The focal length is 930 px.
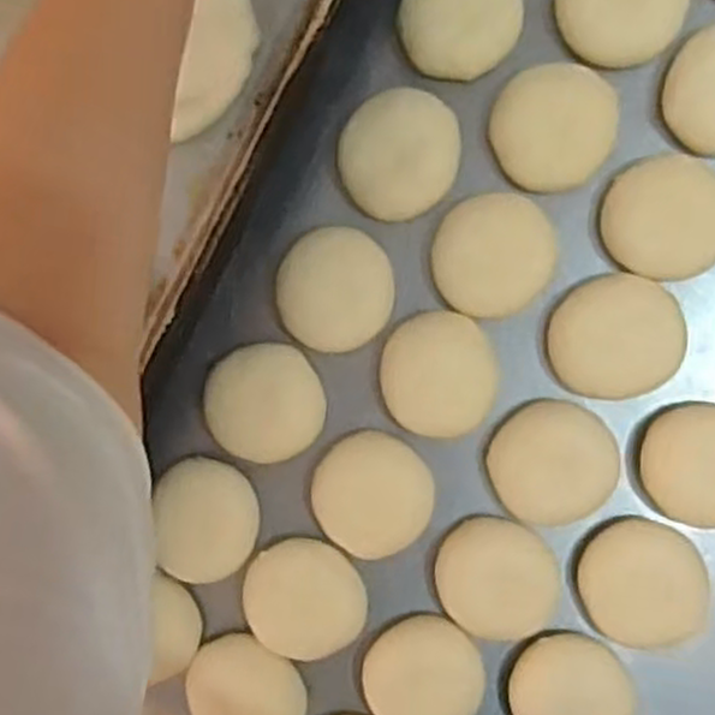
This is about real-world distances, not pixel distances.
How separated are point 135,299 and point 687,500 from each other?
31.8 centimetres

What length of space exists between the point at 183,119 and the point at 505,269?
0.621 feet

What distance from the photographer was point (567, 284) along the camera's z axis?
20.38 inches

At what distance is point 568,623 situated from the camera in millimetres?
517

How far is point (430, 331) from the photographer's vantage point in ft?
1.694

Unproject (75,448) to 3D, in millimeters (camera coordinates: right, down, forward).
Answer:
(-81, 26, 264)

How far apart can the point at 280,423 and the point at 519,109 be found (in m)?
0.213

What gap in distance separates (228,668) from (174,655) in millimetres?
32

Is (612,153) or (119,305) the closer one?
(119,305)

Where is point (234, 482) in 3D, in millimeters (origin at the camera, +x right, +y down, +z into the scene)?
(-70, 72, 532)

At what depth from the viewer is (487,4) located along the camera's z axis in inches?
19.76

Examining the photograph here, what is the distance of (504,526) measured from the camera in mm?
520

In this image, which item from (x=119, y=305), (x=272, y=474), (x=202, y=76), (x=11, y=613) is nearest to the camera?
(x=11, y=613)

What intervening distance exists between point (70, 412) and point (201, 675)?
0.304 metres

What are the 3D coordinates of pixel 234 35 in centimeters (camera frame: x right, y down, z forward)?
(-6.3, -16.5, 48.0)

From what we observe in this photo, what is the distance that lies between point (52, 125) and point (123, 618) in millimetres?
176

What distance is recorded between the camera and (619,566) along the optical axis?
51.1 cm

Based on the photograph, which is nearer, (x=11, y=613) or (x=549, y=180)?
(x=11, y=613)

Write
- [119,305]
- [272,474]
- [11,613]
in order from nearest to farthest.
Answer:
1. [11,613]
2. [119,305]
3. [272,474]

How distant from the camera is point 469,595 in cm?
51.7

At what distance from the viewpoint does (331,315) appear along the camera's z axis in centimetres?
50.5

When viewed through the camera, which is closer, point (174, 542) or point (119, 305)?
point (119, 305)

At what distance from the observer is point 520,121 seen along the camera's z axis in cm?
50.3
